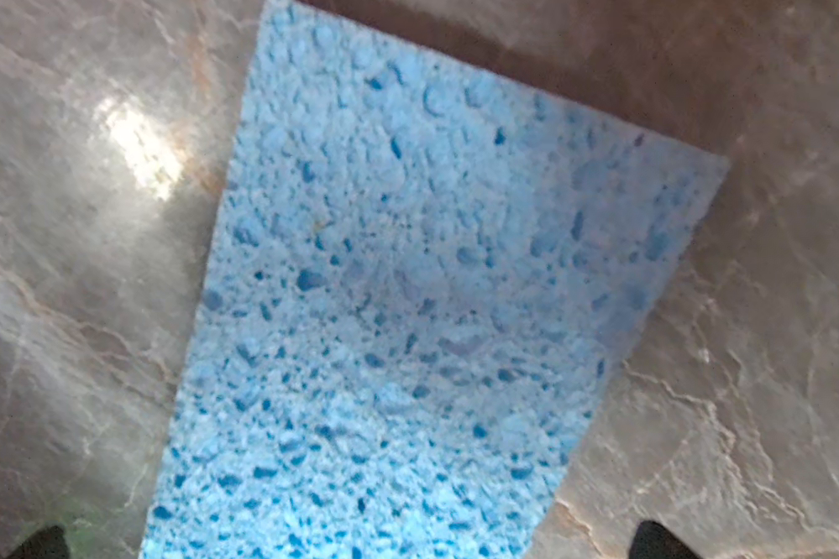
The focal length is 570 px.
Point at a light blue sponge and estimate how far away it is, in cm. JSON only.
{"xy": [406, 336], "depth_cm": 10.0}
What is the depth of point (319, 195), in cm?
9.1
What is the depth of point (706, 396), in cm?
11.9
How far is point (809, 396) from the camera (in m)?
0.12
